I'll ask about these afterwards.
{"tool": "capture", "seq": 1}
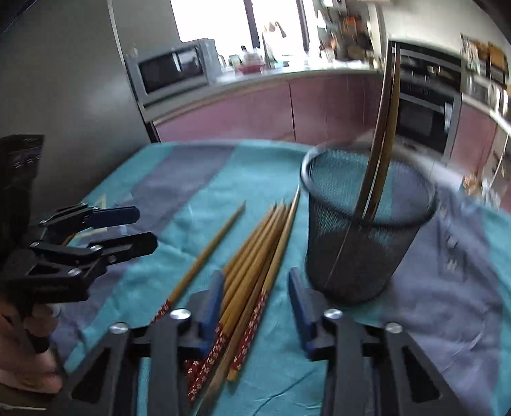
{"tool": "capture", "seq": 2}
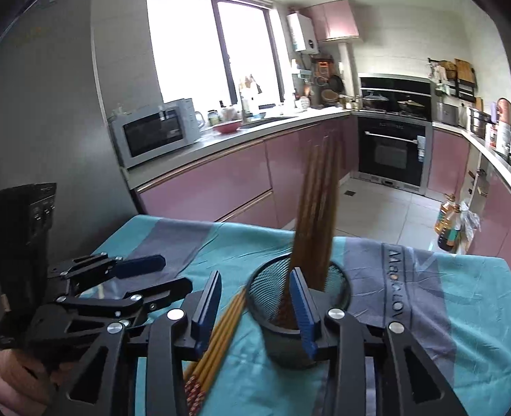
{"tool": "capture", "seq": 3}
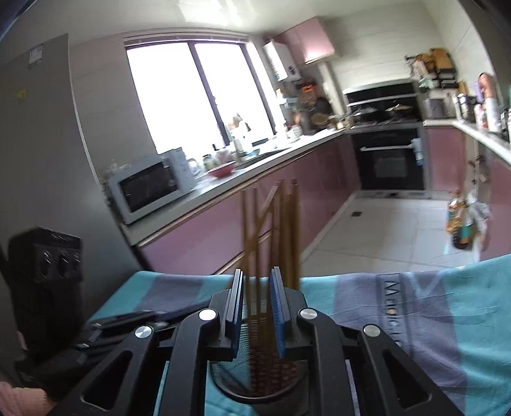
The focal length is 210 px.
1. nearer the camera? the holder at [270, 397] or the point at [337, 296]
The holder at [270, 397].
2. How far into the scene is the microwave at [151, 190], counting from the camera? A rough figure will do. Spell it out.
Ninety-one centimetres.
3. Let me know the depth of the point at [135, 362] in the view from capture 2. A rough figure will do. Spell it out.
Six centimetres.
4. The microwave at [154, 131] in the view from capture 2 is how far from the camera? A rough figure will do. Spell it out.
Eighty-four centimetres.
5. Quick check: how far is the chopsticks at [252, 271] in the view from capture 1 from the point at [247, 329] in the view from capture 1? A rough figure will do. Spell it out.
Five centimetres.
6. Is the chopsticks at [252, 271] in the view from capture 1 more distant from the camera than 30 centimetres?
No.
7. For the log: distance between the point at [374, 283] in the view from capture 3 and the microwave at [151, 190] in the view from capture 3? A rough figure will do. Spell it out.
Ninety-seven centimetres.
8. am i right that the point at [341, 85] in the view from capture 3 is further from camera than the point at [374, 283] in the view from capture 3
Yes.
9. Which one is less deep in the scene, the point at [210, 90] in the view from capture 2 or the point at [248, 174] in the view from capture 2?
The point at [248, 174] in the view from capture 2.
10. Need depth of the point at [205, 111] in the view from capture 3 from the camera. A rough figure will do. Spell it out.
One hundred sixty-eight centimetres.
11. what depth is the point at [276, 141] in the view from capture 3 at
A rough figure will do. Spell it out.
Two hundred fourteen centimetres.
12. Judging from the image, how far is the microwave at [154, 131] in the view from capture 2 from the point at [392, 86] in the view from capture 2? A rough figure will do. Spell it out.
Two hundred thirty-seven centimetres.
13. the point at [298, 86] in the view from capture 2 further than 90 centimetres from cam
Yes.
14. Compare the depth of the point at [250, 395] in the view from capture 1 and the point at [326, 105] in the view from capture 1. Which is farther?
The point at [326, 105] in the view from capture 1.
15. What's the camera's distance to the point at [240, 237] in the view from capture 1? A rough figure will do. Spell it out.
Twenty-two centimetres.
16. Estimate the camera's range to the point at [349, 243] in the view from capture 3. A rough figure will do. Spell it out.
One hundred fifty centimetres.
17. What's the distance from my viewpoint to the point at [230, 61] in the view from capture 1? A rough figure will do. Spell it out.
One hundred twenty-two centimetres.
